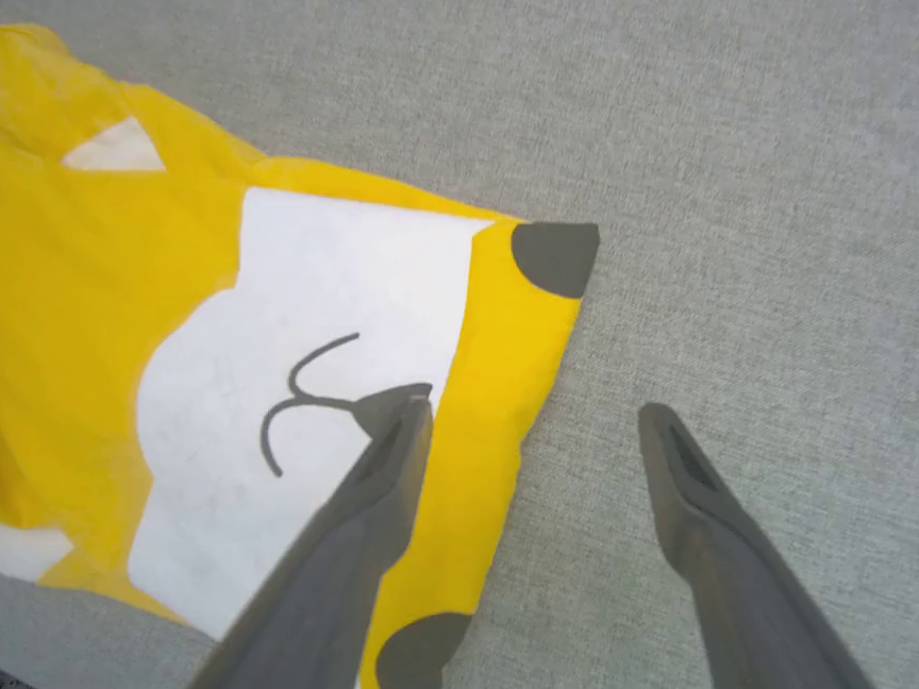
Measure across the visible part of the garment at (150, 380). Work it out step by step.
Actual size ≈ 14.9 cm
Endpoints: (76, 587), (237, 141)
Size in the image = √((237 − 76)² + (587 − 141)²) = 474 px
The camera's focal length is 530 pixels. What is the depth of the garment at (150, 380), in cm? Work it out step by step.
Distance = focal length × actual size / size in the image = 530 × 14.9 / 474 = 16.7 cm
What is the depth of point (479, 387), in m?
0.143
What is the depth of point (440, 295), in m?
0.148
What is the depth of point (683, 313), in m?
0.155
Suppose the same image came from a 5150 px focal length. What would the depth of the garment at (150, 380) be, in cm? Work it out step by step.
Distance = focal length × actual size / size in the image = 5150 × 14.9 / 474 = 161.9 cm
